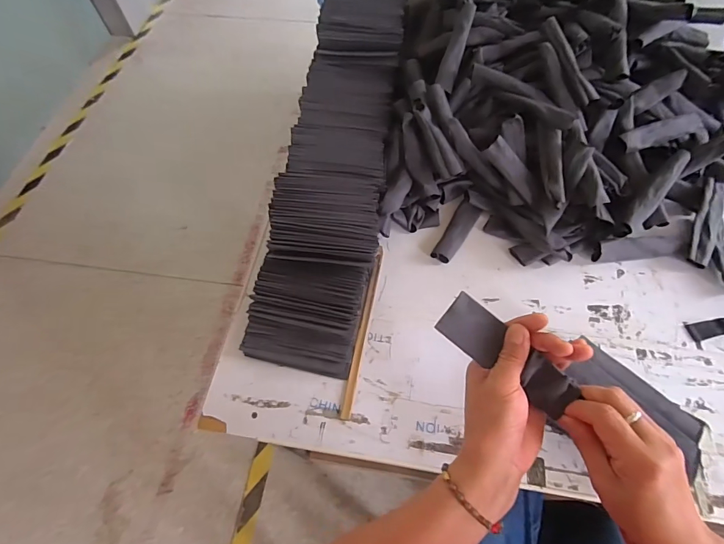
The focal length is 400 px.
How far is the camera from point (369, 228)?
559 millimetres

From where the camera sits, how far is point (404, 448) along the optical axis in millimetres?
507

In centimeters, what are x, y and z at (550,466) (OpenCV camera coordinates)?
(23.5, 24.2, 49.5)

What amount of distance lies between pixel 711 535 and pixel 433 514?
20.4cm

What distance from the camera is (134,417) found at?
1.24 meters

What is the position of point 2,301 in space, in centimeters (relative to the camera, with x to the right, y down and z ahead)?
(-141.1, 11.6, 155.6)

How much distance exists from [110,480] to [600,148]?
150.9 centimetres

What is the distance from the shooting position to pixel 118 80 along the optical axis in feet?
6.76

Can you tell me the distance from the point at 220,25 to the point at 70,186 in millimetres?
1152

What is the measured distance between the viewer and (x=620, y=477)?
11.86 inches

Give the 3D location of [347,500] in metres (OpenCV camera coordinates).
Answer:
(-0.042, 0.663, 1.154)

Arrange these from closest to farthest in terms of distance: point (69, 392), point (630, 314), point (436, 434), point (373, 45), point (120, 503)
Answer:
1. point (436, 434)
2. point (630, 314)
3. point (373, 45)
4. point (120, 503)
5. point (69, 392)

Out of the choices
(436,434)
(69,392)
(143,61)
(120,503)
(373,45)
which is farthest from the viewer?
(143,61)

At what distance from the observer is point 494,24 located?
68.5 cm

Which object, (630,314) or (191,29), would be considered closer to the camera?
(630,314)

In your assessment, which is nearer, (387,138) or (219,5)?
(387,138)

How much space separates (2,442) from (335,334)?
1.35 metres

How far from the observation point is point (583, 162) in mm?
588

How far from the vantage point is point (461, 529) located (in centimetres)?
32.2

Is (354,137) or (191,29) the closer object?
(354,137)

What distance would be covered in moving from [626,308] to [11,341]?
1.94 m

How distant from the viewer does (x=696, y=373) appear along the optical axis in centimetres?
54.3

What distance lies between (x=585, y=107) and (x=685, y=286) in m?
0.32
